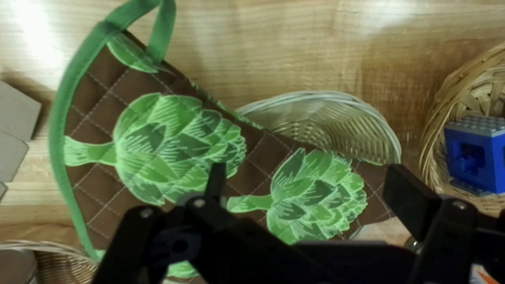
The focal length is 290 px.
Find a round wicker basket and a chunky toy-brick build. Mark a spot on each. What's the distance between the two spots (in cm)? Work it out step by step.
Round wicker basket: at (479, 99), depth ~ 26.2 cm
Chunky toy-brick build: at (474, 133), depth ~ 23.9 cm
Difference across the image ~ 3.8 cm
Depth difference = 26.2 - 23.9 = 2.3 cm
Straight-line distance = sqrt(difference across the image**2 + depth difference**2) = sqrt(3.8**2 + 2.3**2) = 4.4 cm
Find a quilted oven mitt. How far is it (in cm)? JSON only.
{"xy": [143, 130], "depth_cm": 16.7}
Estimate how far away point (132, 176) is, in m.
0.18
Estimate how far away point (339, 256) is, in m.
0.09
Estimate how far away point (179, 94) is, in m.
0.16
